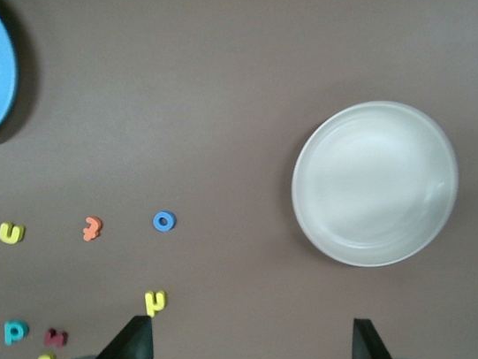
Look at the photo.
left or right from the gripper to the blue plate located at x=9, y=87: Left.
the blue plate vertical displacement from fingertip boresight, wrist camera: Up 6.4 inches.
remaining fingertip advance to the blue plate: 9.5 inches.
